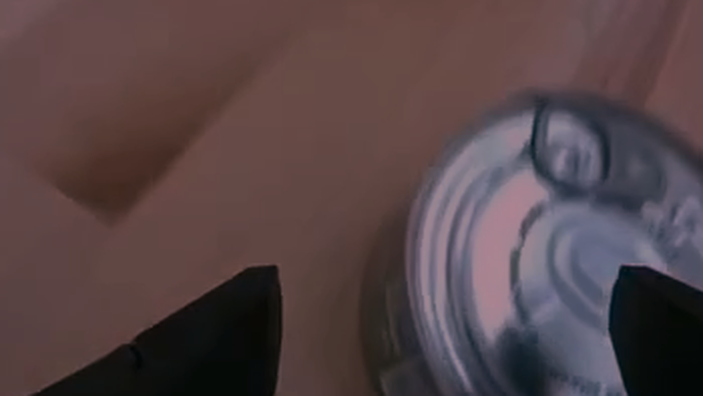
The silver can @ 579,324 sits 119 mm from the camera.
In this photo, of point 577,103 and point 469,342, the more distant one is point 577,103.
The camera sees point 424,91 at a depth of 178 mm.
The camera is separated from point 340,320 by 144 mm.
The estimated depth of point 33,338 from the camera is 127 mm.
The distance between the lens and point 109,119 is 150 mm.
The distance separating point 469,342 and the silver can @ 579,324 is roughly 22 mm.
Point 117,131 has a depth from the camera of 149 mm.
